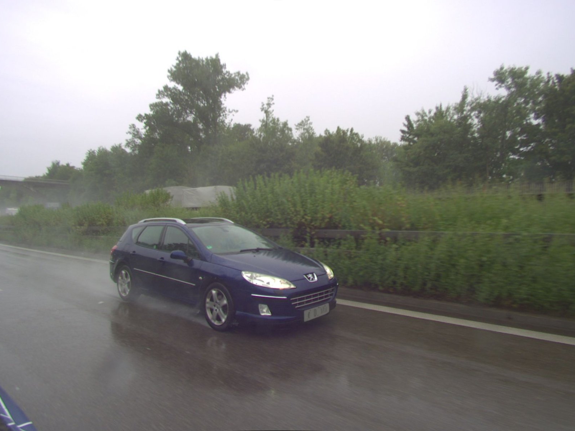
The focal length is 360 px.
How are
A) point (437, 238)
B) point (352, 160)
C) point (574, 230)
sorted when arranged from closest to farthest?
1. point (574, 230)
2. point (437, 238)
3. point (352, 160)

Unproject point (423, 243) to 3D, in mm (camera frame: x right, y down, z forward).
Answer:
(2444, 483, 6486)

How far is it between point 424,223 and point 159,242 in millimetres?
5643

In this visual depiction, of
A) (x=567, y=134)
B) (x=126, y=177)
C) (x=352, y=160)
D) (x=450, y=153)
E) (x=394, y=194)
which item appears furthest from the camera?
(x=126, y=177)

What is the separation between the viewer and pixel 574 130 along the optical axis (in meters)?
21.7

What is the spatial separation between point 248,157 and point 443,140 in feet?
71.0

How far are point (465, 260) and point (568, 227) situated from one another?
141 centimetres

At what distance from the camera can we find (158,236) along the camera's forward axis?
788 cm

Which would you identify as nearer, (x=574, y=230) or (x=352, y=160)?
(x=574, y=230)

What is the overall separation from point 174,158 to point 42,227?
38112 mm

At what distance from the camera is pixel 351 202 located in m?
7.75

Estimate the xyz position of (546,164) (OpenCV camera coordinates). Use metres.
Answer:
(16.24, -3.09, 22.81)

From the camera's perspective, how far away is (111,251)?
6670mm

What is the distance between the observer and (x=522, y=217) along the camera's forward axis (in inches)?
235

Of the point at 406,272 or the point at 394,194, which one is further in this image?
the point at 394,194

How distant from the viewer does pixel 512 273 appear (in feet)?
18.1

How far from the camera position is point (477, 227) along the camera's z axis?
6.31 meters

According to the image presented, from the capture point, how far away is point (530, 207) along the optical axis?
6440mm

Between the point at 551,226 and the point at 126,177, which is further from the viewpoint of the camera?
the point at 126,177

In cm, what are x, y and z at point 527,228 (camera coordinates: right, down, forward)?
(395, 20, 599)

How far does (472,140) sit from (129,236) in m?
27.3

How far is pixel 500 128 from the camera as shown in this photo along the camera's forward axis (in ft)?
86.4

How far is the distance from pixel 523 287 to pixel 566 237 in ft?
2.92
